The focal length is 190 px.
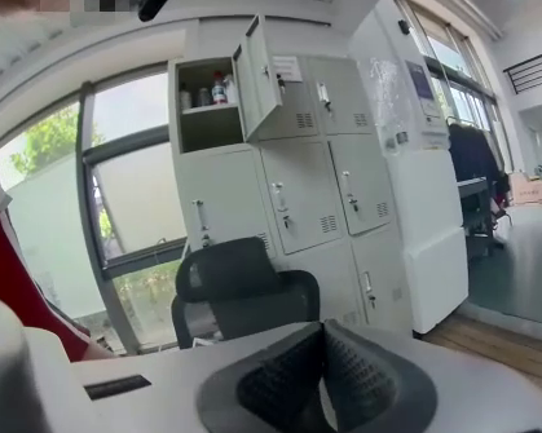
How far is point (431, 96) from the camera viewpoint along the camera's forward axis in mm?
1479

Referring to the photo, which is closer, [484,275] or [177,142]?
[177,142]

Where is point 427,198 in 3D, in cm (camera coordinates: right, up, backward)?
(81.0, 10.7, -82.0)

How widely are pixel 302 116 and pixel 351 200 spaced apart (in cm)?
42.1

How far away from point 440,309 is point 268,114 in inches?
51.87

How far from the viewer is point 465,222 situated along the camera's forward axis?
4.039ft

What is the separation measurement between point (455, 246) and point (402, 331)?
607mm

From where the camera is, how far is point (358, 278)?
2.600 ft

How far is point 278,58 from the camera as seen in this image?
78.2cm

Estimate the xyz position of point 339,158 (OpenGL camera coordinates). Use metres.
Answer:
(0.290, 0.258, -0.801)

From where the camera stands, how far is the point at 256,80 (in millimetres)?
618

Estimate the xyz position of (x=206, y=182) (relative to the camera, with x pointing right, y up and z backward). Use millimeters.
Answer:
(-234, 120, -717)

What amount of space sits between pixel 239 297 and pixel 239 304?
2.2cm

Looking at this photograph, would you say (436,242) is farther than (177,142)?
Yes

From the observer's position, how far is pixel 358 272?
0.794 meters

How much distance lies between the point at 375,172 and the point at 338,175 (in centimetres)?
20.9

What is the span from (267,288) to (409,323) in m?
0.902

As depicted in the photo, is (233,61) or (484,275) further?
(484,275)

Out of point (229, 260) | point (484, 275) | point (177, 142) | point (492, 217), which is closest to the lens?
point (229, 260)

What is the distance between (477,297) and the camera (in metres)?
0.796

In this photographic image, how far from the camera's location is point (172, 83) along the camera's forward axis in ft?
2.367

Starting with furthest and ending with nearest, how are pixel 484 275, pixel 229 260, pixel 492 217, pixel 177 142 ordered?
pixel 492 217
pixel 484 275
pixel 177 142
pixel 229 260

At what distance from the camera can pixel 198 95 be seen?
0.887 m
